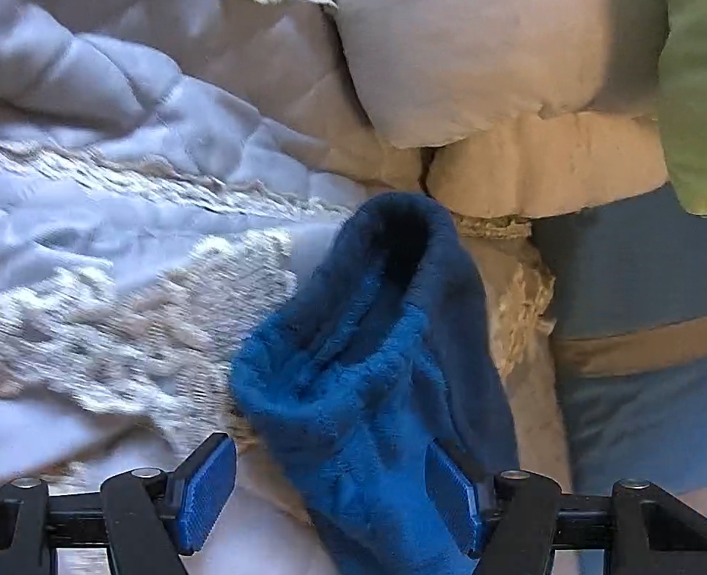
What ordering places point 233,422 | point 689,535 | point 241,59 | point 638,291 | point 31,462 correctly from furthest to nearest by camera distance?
point 638,291, point 241,59, point 233,422, point 31,462, point 689,535

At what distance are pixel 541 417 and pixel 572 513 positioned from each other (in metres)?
0.42

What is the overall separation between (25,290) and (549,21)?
234 millimetres

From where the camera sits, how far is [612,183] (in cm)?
41.1

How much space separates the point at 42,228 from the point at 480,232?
0.31m

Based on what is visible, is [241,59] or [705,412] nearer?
[241,59]

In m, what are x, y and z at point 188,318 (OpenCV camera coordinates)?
(-0.048, 0.009, 0.156)

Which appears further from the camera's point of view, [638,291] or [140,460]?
[638,291]

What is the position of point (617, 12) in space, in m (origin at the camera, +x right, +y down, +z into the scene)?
(0.125, -0.130, 0.212)

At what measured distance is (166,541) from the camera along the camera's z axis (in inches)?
2.75

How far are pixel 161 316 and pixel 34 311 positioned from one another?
0.123 feet

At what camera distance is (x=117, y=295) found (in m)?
0.14

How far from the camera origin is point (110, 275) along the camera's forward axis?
0.14m

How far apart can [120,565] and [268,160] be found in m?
0.20

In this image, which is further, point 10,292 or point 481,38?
point 481,38

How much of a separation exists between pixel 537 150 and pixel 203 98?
0.783 ft

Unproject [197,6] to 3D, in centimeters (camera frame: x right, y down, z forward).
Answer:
(-6.4, -11.9, 20.2)

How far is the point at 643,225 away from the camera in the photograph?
1.534 ft

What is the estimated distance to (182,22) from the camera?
0.20m

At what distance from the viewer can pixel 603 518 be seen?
80mm

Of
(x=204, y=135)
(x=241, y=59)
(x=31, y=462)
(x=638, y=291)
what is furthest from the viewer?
(x=638, y=291)

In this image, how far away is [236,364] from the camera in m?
0.16

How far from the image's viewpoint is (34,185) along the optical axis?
152mm
